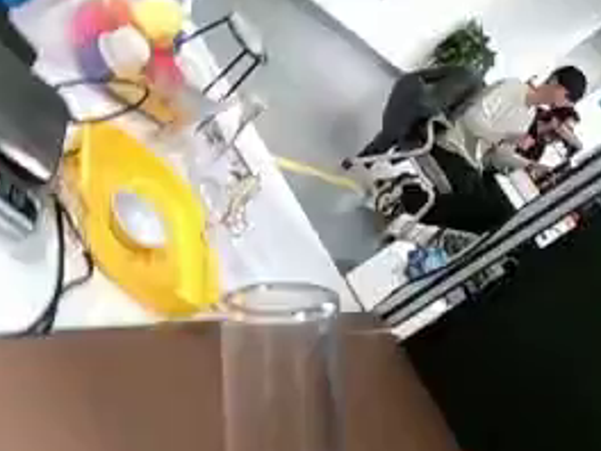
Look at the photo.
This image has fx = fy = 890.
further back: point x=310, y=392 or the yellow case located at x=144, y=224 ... the yellow case located at x=144, y=224
